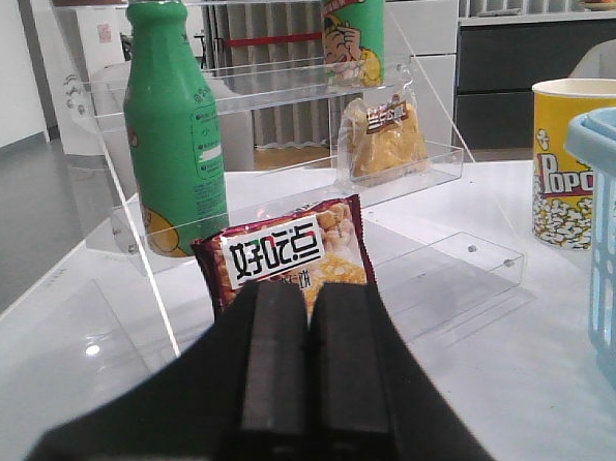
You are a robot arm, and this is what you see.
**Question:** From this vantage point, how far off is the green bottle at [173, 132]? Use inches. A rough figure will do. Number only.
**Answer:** 14

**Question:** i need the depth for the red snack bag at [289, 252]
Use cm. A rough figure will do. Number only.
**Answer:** 37

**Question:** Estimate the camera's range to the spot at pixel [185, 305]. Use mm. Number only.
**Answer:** 521

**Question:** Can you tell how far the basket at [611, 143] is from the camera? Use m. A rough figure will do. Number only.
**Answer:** 0.30

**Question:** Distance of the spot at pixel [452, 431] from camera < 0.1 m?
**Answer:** Yes.

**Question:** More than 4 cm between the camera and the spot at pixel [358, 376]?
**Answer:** Yes.

